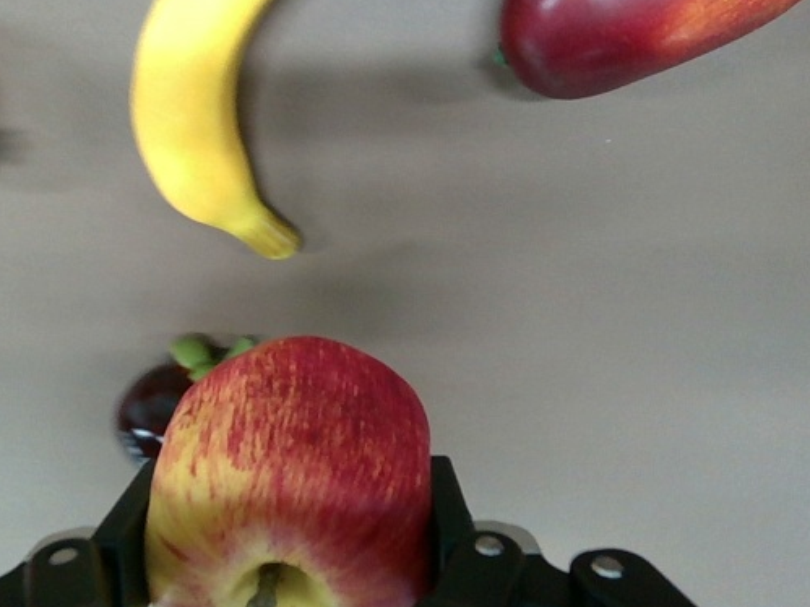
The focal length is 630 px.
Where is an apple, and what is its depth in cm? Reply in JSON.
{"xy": [288, 521], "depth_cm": 11.8}
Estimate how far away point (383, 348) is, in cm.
31.1
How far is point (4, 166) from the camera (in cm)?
28.2
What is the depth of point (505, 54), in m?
0.22
